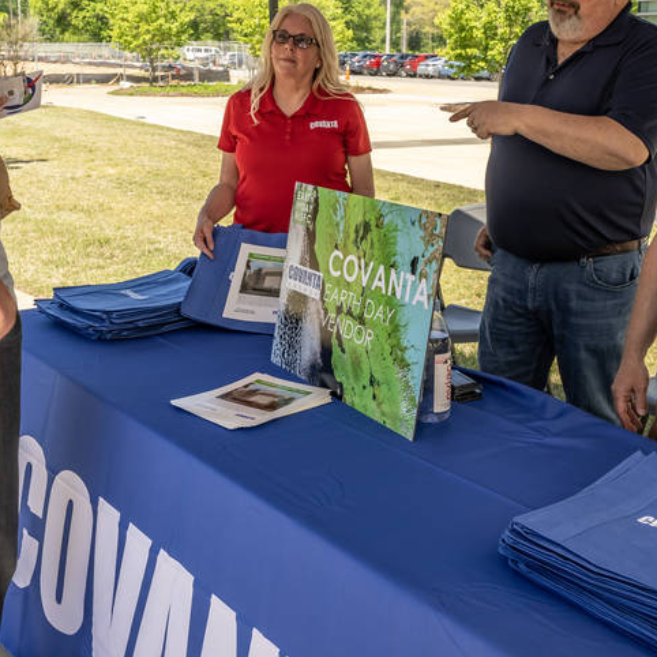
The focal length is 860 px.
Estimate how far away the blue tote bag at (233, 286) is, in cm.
236.7
